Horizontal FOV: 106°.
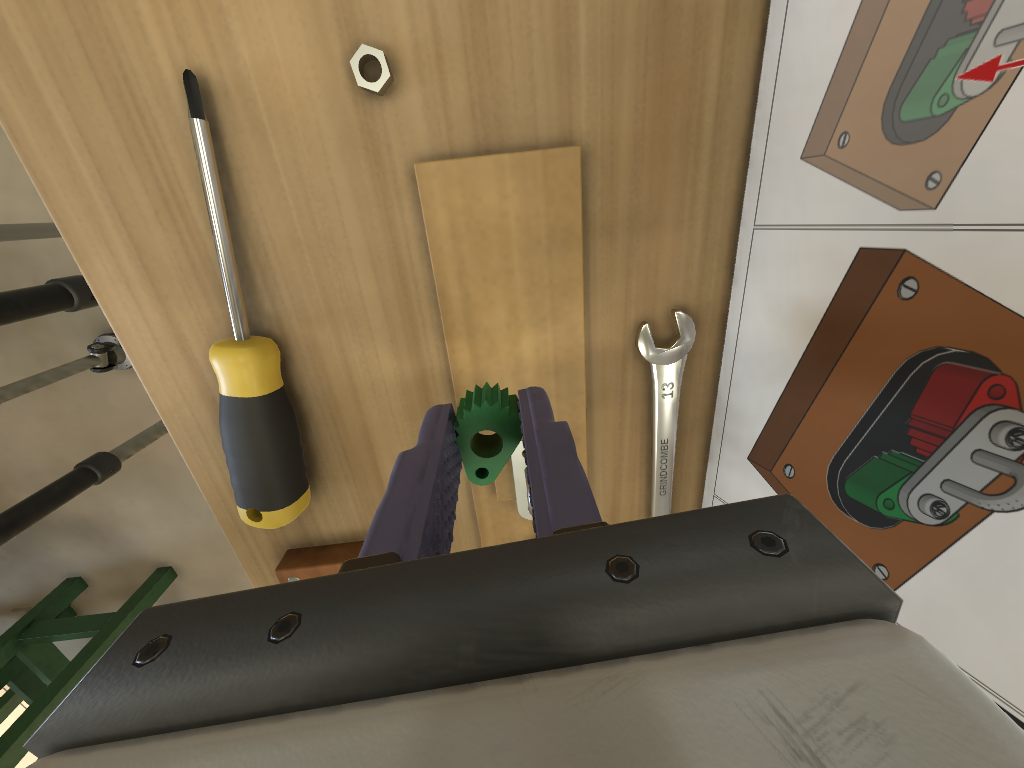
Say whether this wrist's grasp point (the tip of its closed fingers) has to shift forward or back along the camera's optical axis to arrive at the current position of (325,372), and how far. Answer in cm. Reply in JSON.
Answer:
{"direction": "forward", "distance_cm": 4.9}

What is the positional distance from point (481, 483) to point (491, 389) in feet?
0.119

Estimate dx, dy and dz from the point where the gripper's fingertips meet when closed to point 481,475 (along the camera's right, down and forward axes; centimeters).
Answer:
(-0.3, 2.2, -0.3)

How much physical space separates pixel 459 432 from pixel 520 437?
0.022 m

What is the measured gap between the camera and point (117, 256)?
173mm

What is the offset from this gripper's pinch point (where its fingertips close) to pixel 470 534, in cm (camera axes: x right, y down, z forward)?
(-1.8, 8.5, 10.0)

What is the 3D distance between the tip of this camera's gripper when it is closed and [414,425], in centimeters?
8.0

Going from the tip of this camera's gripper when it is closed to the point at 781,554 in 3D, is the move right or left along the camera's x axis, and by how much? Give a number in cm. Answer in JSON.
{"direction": "right", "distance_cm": 4.5}

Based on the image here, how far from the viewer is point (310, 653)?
0.053 metres

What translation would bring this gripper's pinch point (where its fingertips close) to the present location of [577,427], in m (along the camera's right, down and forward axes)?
(0.045, 0.011, 0.064)

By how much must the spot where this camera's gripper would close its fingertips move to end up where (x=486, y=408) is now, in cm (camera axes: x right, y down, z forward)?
(0.0, -0.5, -1.7)

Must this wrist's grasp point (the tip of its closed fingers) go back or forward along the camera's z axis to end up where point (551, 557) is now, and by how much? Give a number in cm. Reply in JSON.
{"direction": "back", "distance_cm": 9.3}

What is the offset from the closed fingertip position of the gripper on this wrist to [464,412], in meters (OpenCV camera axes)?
(-0.008, -0.003, -0.017)

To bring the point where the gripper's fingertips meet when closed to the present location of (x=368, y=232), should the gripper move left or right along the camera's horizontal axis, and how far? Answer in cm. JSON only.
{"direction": "left", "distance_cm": 5.6}

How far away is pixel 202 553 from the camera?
1.308m

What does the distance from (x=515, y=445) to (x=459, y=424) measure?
0.072 ft

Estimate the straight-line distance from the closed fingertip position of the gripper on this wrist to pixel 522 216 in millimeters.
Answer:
90

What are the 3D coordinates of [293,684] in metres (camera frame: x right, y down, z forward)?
(-0.028, 0.038, 0.049)

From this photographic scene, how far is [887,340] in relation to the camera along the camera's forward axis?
0.138 meters

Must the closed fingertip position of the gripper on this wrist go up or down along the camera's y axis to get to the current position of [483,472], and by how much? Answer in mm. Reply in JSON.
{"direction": "down", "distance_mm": 21}
